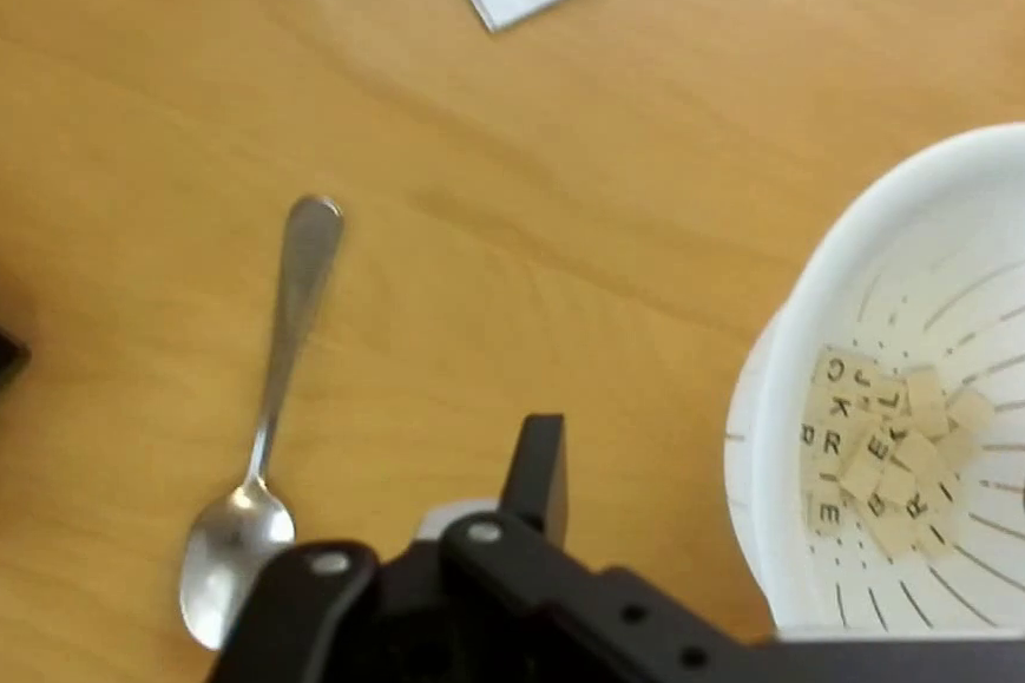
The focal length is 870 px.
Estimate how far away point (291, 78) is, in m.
0.394
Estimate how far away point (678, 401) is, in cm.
44.1
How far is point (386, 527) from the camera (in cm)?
38.3
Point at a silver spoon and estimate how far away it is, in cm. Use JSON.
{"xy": [244, 524], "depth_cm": 35.8}
